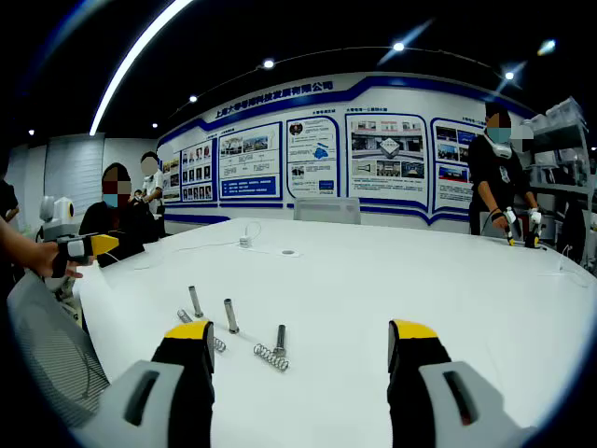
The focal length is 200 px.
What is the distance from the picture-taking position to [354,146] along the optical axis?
6.682 feet

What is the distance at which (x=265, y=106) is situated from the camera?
234.7cm

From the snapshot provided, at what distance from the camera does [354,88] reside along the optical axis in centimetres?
185.7

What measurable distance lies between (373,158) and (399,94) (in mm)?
902

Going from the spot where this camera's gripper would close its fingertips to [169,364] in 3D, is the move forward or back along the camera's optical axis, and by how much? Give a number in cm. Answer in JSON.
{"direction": "back", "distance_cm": 5.1}

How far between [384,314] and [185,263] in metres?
0.552

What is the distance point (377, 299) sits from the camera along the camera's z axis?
1.156 ft

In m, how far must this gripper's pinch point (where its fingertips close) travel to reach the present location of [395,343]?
0.064

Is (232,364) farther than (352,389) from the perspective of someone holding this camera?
Yes

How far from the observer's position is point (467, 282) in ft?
1.168

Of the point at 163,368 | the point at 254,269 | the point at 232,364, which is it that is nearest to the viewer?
the point at 163,368

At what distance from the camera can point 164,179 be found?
11.899ft

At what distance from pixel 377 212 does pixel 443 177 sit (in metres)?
0.898

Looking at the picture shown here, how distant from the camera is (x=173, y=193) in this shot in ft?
11.582

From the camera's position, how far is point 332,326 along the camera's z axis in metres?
0.282

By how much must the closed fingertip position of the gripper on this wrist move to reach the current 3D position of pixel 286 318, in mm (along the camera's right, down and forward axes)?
(-29, 84, 180)

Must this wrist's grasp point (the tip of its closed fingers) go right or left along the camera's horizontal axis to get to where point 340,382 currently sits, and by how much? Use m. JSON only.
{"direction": "right", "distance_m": 0.040}

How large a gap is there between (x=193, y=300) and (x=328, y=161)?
2192 mm

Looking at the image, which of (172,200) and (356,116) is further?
(172,200)

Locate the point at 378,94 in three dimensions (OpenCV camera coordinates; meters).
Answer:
(0.896, -1.605, 1.774)

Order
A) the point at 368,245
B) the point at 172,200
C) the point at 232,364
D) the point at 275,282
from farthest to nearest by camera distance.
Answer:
the point at 172,200 > the point at 368,245 > the point at 275,282 > the point at 232,364

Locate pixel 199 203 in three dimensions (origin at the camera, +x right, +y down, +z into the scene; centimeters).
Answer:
(-188.0, -50.3, 323.4)

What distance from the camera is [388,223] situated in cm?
208.5

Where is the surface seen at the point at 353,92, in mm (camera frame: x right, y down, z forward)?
(615, -1668, 1883)

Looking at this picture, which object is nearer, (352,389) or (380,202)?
(352,389)

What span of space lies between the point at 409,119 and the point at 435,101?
456 mm

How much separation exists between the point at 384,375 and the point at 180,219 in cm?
435.1
